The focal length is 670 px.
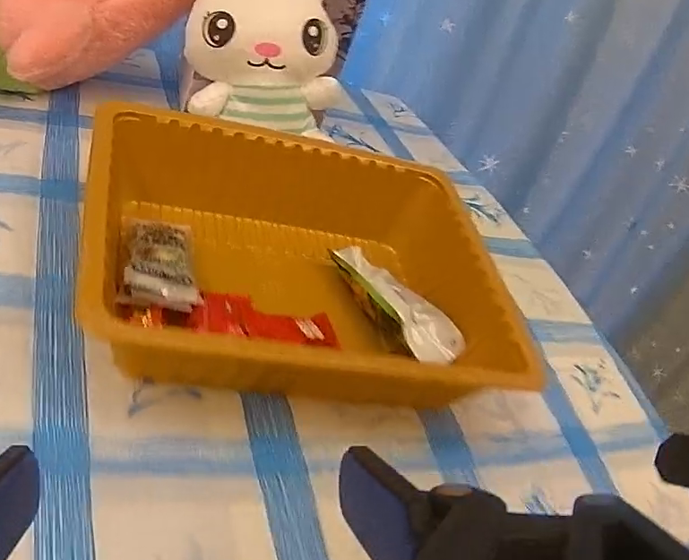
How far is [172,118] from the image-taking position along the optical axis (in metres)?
0.433

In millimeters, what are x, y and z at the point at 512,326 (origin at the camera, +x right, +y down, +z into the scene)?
(108, 28, 416)

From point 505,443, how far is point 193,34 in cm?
38.0

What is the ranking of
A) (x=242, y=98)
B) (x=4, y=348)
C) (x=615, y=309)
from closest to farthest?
(x=4, y=348)
(x=242, y=98)
(x=615, y=309)

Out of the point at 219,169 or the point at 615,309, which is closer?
the point at 219,169

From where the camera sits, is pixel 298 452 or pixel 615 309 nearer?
pixel 298 452

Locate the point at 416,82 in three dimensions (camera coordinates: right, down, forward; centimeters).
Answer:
(10.2, -25.9, 86.3)

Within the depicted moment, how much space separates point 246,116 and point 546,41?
0.506 meters

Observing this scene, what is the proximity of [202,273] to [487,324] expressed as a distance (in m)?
0.190

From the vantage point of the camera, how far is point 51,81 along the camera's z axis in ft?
1.700

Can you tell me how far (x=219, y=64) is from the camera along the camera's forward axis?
499mm

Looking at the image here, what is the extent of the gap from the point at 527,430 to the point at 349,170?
0.740 ft

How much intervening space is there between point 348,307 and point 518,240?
266mm

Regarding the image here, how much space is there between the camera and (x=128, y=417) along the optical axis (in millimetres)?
325

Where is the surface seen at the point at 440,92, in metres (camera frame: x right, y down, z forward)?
(0.135, -0.247, 0.867)

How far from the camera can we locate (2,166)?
437 millimetres

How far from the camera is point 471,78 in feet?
2.796

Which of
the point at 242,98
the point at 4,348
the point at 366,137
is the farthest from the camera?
the point at 366,137

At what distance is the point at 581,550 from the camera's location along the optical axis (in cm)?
8.1

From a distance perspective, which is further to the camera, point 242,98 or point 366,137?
point 366,137

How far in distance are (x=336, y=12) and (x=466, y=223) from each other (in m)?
0.227

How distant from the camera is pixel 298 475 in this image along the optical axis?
34.3 centimetres

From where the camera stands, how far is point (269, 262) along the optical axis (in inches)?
18.23
